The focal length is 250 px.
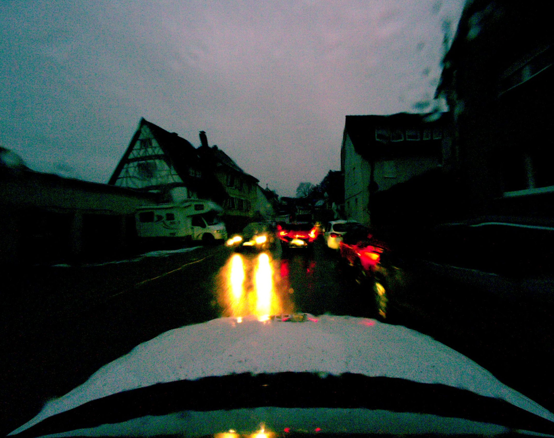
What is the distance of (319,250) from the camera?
38.7 ft

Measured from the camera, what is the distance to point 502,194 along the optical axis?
7.04 metres

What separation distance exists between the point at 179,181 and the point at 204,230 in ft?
27.8

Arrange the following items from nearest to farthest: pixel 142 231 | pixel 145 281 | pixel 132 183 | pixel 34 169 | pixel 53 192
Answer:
pixel 145 281, pixel 34 169, pixel 53 192, pixel 142 231, pixel 132 183

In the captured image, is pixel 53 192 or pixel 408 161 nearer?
pixel 53 192

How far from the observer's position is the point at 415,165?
1933 cm

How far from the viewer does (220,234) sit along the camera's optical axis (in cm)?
1649

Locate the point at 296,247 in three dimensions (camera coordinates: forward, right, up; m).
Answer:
(11.65, 0.93, -1.28)

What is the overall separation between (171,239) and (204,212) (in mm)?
2806

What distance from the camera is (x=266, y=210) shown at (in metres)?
56.5

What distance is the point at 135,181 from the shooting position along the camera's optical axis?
77.3 feet

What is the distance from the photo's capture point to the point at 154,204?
16.8 metres

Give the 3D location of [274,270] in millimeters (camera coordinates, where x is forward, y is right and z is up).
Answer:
(7669, -52, -1561)

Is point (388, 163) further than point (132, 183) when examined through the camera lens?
No

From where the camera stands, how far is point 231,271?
296 inches

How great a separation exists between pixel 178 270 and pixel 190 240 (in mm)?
8615

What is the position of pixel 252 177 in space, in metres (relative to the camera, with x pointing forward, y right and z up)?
(36.89, -3.54, 5.90)

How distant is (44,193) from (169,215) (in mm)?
6078

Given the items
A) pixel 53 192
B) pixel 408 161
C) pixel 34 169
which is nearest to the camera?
pixel 34 169

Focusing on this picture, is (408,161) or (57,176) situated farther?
(408,161)

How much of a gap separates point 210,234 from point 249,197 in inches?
831

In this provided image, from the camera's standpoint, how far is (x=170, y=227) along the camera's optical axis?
53.7 ft

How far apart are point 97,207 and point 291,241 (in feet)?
37.9
